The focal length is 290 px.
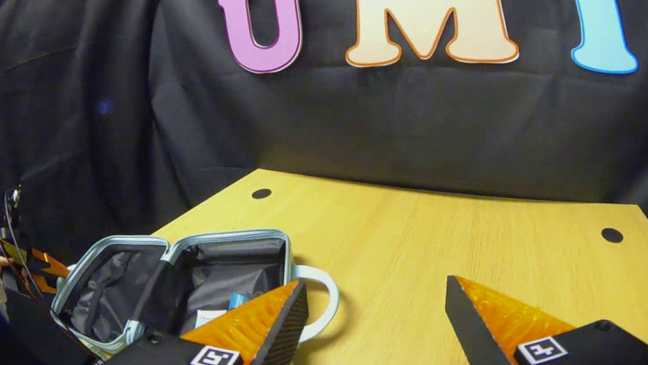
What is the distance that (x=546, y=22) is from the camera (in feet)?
1.110

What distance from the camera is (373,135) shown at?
2.051 feet

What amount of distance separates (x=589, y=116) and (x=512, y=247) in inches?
14.07

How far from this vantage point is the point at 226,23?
2.128ft

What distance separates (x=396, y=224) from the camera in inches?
21.48

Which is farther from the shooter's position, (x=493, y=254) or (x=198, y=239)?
(x=198, y=239)

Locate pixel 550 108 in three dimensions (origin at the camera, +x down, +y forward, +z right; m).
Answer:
(-0.166, 0.410, 0.448)

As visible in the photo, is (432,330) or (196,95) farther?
(196,95)

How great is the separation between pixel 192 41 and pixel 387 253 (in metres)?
0.879

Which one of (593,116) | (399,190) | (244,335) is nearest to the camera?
(244,335)

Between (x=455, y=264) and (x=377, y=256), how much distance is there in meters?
0.136

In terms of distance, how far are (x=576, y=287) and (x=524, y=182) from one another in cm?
30.5

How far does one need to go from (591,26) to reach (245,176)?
3.401ft

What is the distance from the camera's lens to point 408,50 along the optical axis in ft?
1.647

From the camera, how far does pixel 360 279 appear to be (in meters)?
0.430

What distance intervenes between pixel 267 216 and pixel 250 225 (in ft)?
0.166

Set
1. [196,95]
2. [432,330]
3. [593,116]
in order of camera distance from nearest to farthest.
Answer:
[432,330] < [593,116] < [196,95]

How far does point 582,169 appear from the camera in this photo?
16.53 inches

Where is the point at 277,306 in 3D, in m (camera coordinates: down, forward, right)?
(0.068, 0.125, -0.025)

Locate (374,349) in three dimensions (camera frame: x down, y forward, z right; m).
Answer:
(0.250, 0.306, 0.054)

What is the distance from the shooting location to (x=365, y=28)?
51.6cm

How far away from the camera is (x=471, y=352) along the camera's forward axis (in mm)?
90

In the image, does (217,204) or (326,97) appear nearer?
(326,97)
